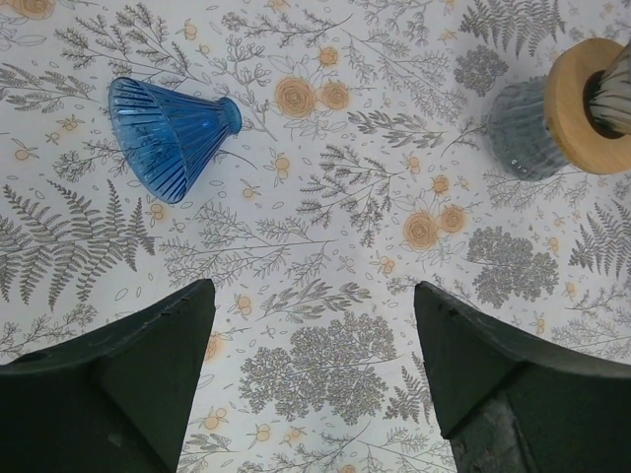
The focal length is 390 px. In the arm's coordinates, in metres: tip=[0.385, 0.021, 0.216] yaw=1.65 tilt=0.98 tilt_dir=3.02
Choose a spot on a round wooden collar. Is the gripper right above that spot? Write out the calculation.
Round wooden collar: at (598, 155)
Going straight down, the gripper lands at: (248, 279)
Offset right in the image: about 0.284 m
Offset up in the image: about 0.110 m
Image right, in the arm's axes = (cos(yaw), sin(yaw)) = (cos(1.65), sin(1.65)) = (-0.079, 0.997)
Image up, in the arm's axes = (-sin(yaw), cos(yaw)) = (-0.997, -0.079)
Move = offset right * image right + offset up * image up = 0.284 * (-0.079, 0.997) + 0.110 * (-0.997, -0.079) = (-0.132, 0.274) m
Goal = tip + move = (0.385, 0.021) + (-0.132, 0.274) = (0.253, 0.295) m
Distance to move = sqrt((-0.132)^2 + 0.274^2) = 0.304 m
Lined up (within 0.02 m)? 0.304 >= 0.02, so no
